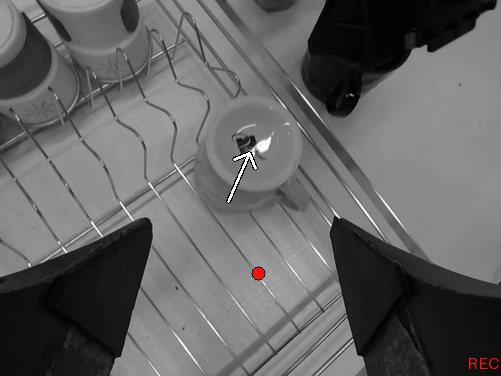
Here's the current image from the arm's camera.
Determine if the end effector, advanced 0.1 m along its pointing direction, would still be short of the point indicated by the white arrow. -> No.
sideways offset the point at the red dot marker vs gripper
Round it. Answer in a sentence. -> Relative to the jaws, the side-to-side position of the point at the red dot marker is 0.01 m to the right.
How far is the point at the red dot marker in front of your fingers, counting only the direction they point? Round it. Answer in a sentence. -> Counting only the direction the gripper points, the point at the red dot marker is ahead of the jaw tips by 0.06 m.
